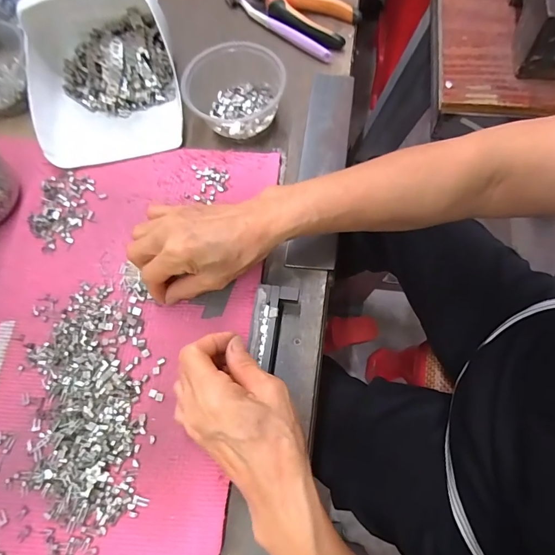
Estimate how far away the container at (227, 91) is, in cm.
41.2
